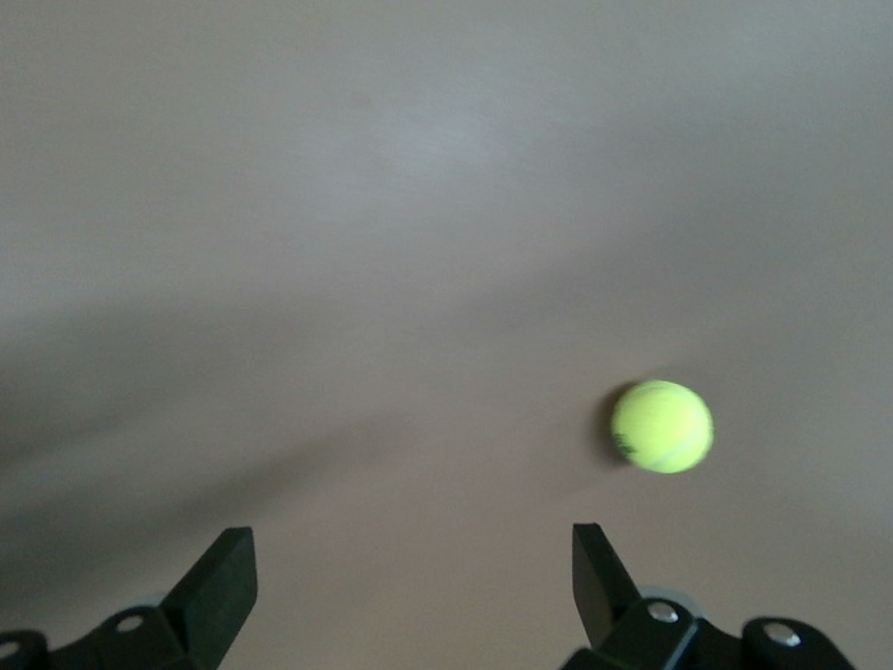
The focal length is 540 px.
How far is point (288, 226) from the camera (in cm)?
33.6
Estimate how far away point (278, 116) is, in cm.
32.4
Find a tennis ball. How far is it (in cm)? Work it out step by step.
Pixel: (662, 425)
Edge pixels: (611, 426), (712, 426)
Size in the image = 712 - 611 = 101 px
True size: about 7.1 cm
Distance from the camera = focal length * true size / size in the image = 540 * 7.1 / 101 = 38.0 cm
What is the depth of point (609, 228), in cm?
40.0
